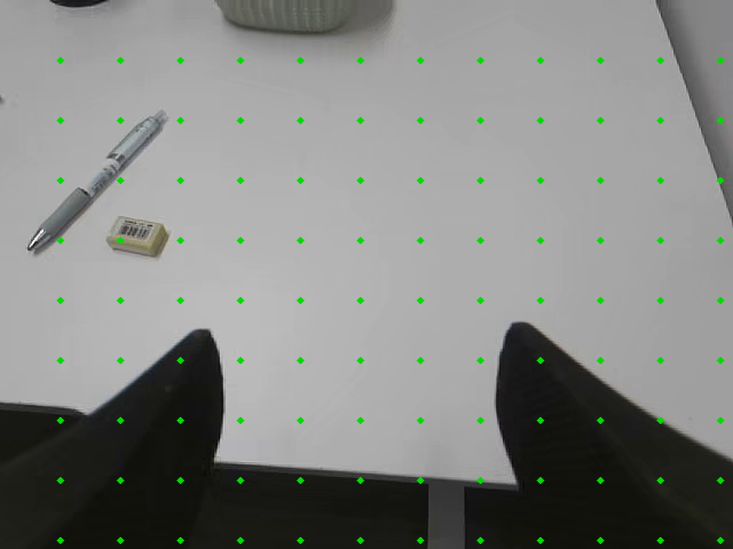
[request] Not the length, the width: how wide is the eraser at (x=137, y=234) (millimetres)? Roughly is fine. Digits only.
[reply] 23
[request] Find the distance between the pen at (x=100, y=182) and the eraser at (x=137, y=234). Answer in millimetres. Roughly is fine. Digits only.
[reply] 63
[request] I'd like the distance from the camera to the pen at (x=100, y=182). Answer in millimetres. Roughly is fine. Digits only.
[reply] 411
